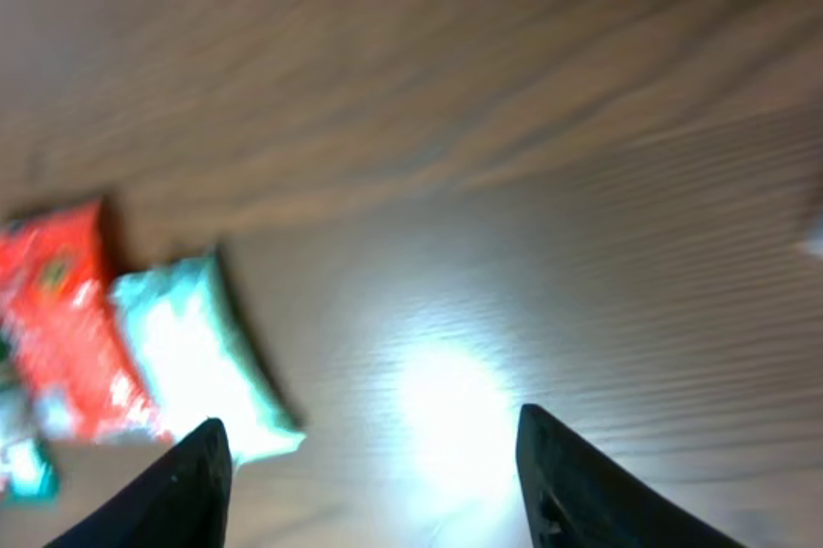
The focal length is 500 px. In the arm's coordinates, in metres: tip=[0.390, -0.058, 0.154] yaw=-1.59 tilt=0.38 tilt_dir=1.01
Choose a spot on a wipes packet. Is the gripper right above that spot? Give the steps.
Wipes packet: at (191, 349)
Where the gripper would land: (469, 268)
Error right in the picture ≈ -0.154 m
Error up in the picture ≈ -0.055 m
Picture right, in the arm's axes = (cos(yaw), sin(yaw)) = (cos(-1.59), sin(-1.59)) = (-0.019, -1.000)
Picture up, in the arm's axes = (-sin(yaw), cos(yaw)) = (1.000, -0.019)
Move = error right × picture right + error up × picture up = -0.154 × (-0.019, -1.000) + (-0.055) × (1.000, -0.019) = (-0.052, 0.155) m
Target = tip + move = (0.390, -0.058) + (-0.052, 0.155) = (0.338, 0.097) m
Distance to move = √((-0.052)² + 0.155²) = 0.163 m
Lined up (within 0.02 m)? 0.163 ≥ 0.02, so no
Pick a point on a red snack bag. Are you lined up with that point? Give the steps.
Red snack bag: at (38, 264)
Where the gripper would land: (469, 268)
Error right in the picture ≈ -0.265 m
Error up in the picture ≈ -0.012 m
Picture right, in the arm's axes = (cos(yaw), sin(yaw)) = (cos(-1.59), sin(-1.59)) = (-0.019, -1.000)
Picture up, in the arm's axes = (-sin(yaw), cos(yaw)) = (1.000, -0.019)
Move = error right × picture right + error up × picture up = -0.265 × (-0.019, -1.000) + (-0.012) × (1.000, -0.019) = (-0.007, 0.265) m
Target = tip + move = (0.390, -0.058) + (-0.007, 0.265) = (0.383, 0.207) m
Distance to move = √((-0.007)² + 0.265²) = 0.265 m
Lined up (within 0.02 m)? 0.265 ≥ 0.02, so no
